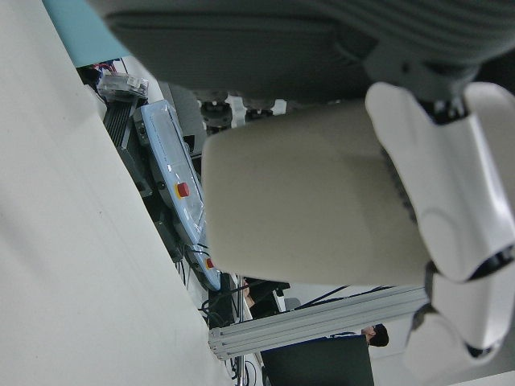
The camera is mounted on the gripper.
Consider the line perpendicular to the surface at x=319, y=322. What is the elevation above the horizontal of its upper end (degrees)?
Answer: Approximately 1 degree.
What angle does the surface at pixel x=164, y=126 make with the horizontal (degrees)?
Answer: Approximately 1 degree.
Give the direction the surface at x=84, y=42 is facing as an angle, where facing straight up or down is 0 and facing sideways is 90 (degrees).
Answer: Approximately 89 degrees.
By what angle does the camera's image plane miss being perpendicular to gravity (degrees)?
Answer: Approximately 85 degrees.
